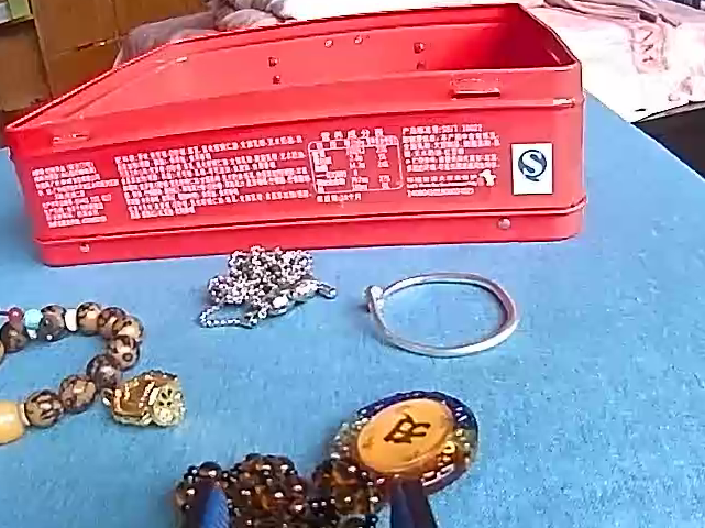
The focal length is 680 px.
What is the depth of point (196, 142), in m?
0.255
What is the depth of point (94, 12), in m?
3.068
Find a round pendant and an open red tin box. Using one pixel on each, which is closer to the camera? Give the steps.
Round pendant: at (408, 440), depth ≈ 15.6 cm
Open red tin box: at (307, 166), depth ≈ 25.3 cm
Compare the depths: 15.6 < 25.3
Closer: round pendant
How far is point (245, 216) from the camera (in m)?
0.270
